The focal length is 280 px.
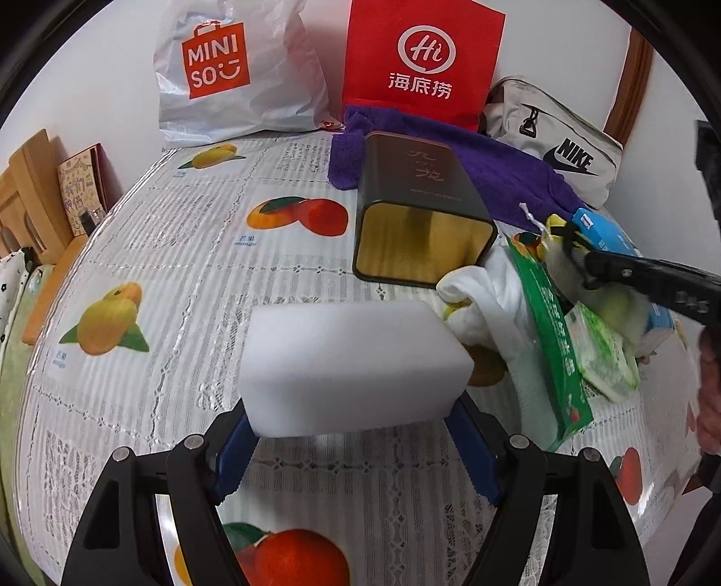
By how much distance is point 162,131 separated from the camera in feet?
0.89

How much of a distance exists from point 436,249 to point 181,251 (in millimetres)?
182

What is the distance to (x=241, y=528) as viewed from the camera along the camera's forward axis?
8.8 cm

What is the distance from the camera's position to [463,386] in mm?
93

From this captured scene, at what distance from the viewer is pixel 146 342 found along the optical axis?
13.2 centimetres

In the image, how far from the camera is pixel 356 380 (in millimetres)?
83

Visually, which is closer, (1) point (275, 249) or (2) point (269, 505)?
(2) point (269, 505)

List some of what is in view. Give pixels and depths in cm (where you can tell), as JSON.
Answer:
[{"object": "fruit-print tablecloth", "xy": [180, 253], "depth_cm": 17.6}, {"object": "white sponge block", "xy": [352, 356], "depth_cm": 8.8}, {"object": "dark green tin", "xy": [415, 203], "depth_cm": 13.2}, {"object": "red Hi bag", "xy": [419, 59]}, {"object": "white Miniso bag", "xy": [230, 68]}]

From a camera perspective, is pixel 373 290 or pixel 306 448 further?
pixel 373 290

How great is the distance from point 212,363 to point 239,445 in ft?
0.23

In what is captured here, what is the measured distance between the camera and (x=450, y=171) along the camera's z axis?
16.4cm

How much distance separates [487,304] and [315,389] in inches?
3.59

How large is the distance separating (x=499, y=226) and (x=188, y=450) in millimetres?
297

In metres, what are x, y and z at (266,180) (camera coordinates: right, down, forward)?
(-0.088, -0.131, 0.241)

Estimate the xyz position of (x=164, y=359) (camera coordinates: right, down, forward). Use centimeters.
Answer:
(-10.9, 2.6, 12.9)

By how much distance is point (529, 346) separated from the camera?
0.12m

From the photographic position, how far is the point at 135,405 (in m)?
0.11

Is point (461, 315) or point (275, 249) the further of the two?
point (275, 249)
